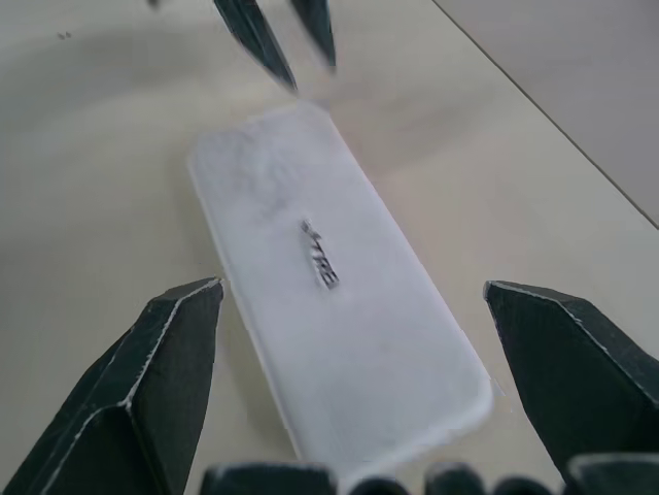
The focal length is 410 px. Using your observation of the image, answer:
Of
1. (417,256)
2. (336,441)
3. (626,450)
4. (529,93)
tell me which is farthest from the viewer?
(529,93)

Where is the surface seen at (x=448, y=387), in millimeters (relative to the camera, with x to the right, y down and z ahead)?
(54, 63, 181)

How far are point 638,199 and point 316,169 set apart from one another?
7.61 inches

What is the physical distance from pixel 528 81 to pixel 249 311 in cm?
25.1

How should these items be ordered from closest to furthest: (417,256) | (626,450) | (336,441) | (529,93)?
1. (626,450)
2. (336,441)
3. (417,256)
4. (529,93)

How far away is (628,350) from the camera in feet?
0.210

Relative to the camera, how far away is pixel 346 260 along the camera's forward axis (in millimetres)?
215

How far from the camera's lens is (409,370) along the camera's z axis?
18.6 cm

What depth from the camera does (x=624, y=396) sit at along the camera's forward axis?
0.197 feet

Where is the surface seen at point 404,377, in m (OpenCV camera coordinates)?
(0.035, 0.060, 0.185)

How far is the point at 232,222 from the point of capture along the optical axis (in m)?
0.230

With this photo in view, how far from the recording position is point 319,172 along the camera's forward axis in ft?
0.788

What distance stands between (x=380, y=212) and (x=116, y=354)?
177 millimetres

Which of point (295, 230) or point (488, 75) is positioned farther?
point (488, 75)

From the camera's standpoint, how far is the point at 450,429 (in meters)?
0.178

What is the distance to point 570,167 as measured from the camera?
252 mm

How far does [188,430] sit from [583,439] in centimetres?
6.9

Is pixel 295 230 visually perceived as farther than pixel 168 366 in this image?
Yes

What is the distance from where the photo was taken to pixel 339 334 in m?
0.197

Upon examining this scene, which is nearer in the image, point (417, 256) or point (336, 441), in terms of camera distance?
point (336, 441)

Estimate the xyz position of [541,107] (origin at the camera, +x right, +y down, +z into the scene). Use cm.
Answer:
(14.6, -9.5, 27.7)

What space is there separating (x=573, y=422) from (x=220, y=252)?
0.184 metres
